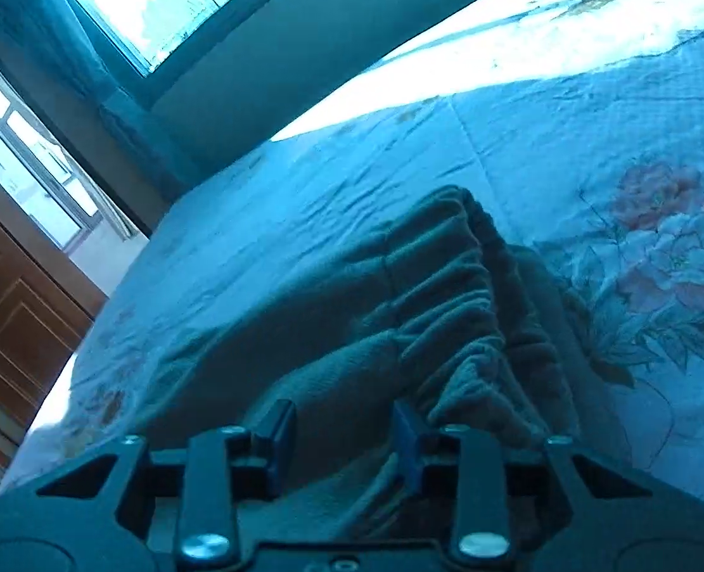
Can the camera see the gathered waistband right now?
Yes
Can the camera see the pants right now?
Yes
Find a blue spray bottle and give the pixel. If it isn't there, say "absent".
absent
